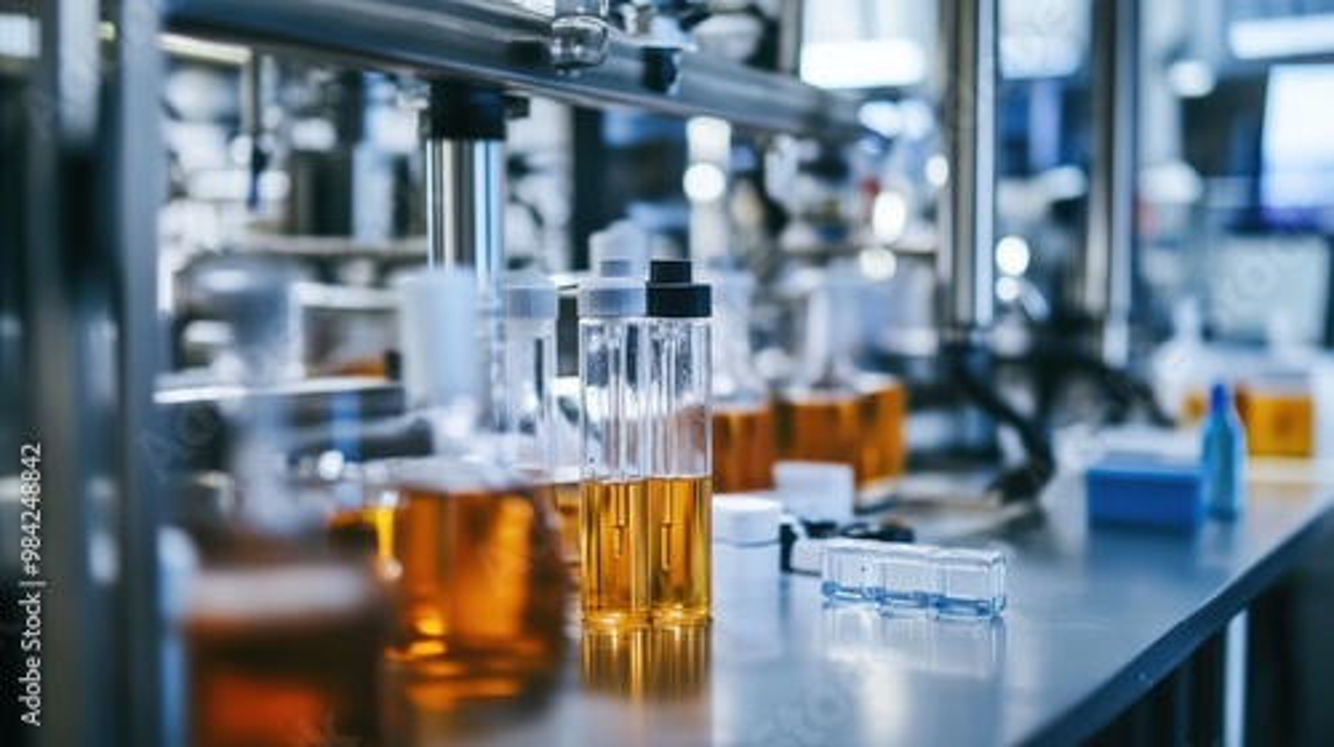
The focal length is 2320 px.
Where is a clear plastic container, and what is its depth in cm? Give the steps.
Pixel: (913, 577)
Edge pixels: (820, 569), (1004, 585)
Size in pixels = √((1004 - 820)² + (585 - 569)²) = 185 px
Real size ≈ 7.1 cm
Distance from the camera = focal length · real size / size in pixels = 2320 · 7.1 / 185 = 89.0 cm
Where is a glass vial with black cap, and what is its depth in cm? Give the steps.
Pixel: (612, 446)
Edge pixels: (612, 257), (614, 625)
Size in pixels = √((614 - 612)² + (625 - 257)²) = 368 px
Real size ≈ 13.8 cm
Distance from the camera = focal length · real size / size in pixels = 2320 · 13.8 / 368 = 87.0 cm
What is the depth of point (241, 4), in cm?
77.8
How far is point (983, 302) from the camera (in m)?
1.312
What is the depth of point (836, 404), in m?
1.223
